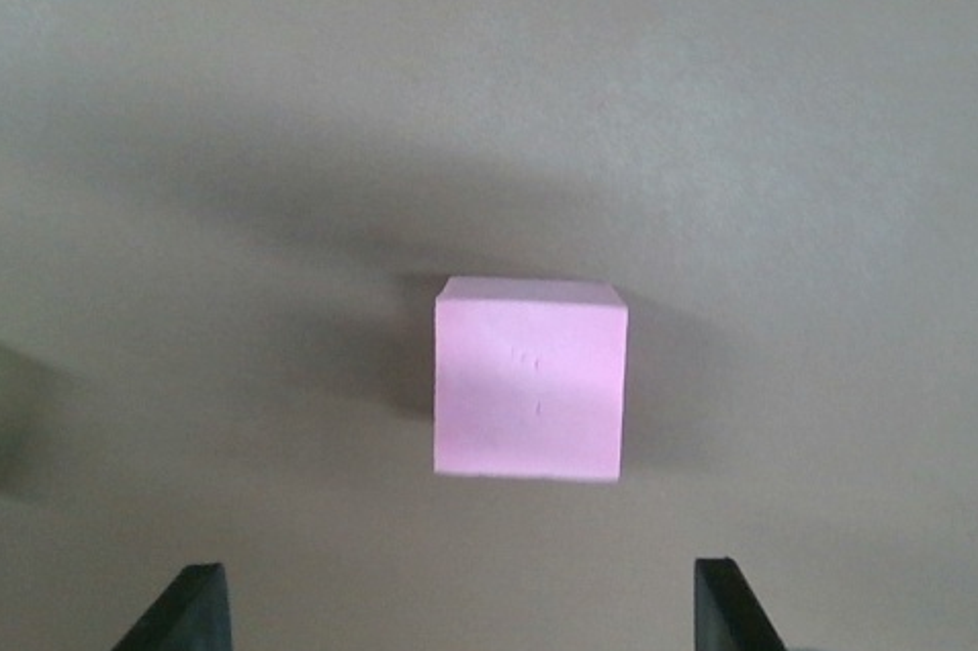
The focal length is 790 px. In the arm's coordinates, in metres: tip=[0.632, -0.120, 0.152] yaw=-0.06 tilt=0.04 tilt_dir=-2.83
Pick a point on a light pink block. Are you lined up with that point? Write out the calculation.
Light pink block: at (530, 377)
Spot straight below the gripper: (491, 422)
Gap right in the image ≈ 0.014 m
Gap up in the image ≈ 0.016 m
Image right, in the arm's axes = (cos(yaw), sin(yaw)) = (cos(-0.06), sin(-0.06)) = (0.998, -0.060)
Image up, in the arm's axes = (-sin(yaw), cos(yaw)) = (0.060, 0.998)
Move = gap right × image right + gap up × image up = 0.014 × (0.998, -0.060) + 0.016 × (0.060, 0.998) = (0.015, 0.015) m
New position = tip + move = (0.632, -0.120) + (0.015, 0.015) = (0.647, -0.105) m
Length of the move = √(0.015² + 0.015²) = 0.021 m
Lined up (within 0.02 m)? 0.021 ≥ 0.02, so no
